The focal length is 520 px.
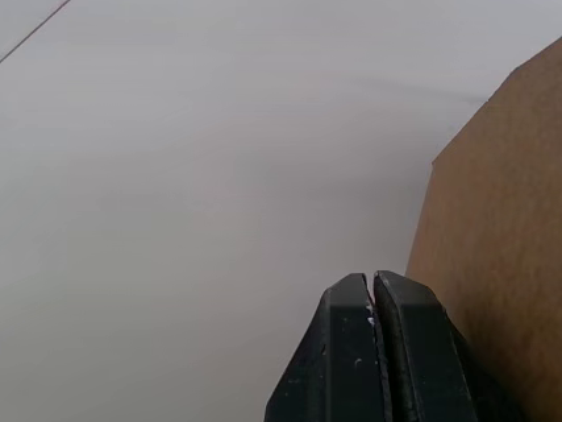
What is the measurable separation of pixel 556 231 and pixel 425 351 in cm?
2.4

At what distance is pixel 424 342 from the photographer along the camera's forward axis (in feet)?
0.218

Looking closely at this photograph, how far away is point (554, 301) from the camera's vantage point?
6.5 cm

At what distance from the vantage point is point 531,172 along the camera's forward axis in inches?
3.04

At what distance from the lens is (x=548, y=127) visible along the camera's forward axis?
7.7cm

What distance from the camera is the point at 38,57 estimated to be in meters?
0.249

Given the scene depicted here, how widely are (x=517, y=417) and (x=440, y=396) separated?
0.010 metres

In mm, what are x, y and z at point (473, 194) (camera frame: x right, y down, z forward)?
(37, -3, 97)

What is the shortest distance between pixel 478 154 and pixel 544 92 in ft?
0.063

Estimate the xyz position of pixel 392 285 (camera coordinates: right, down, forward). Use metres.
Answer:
(0.018, 0.012, 0.082)

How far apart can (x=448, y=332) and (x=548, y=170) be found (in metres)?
0.028

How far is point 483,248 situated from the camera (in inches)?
3.42

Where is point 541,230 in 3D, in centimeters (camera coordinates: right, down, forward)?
(3.7, 0.3, 7.0)

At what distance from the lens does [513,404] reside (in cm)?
6.1

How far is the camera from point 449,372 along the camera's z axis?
62 millimetres

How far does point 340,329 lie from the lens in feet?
0.226

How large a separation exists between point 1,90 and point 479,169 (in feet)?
0.678
